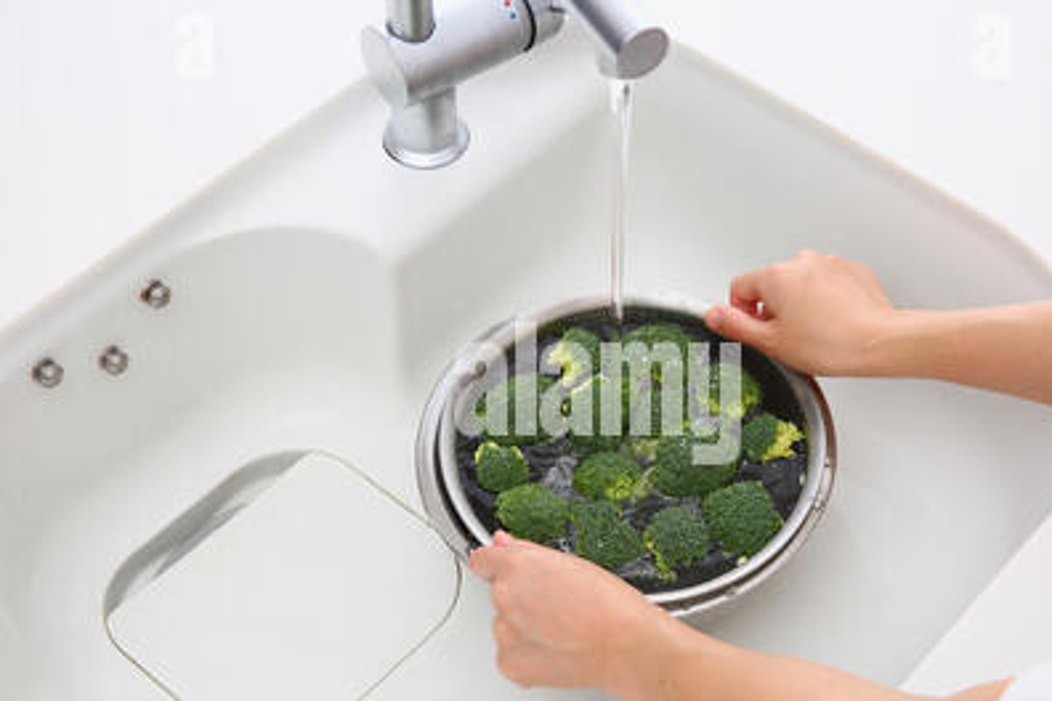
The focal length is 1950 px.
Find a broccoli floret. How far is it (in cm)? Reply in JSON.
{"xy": [742, 519], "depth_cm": 116.4}
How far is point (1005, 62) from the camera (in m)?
1.324
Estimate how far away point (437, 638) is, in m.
1.229
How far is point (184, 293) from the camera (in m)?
1.253
